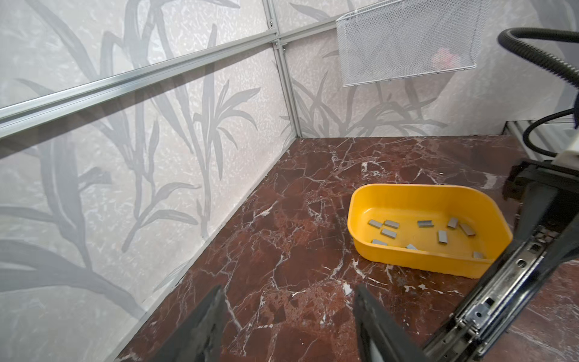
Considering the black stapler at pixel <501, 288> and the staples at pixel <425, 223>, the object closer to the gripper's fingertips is the black stapler.
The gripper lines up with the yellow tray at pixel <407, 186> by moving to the right.
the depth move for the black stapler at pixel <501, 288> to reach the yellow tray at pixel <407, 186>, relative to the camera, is farther
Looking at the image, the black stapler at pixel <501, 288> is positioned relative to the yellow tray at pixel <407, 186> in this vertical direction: down.
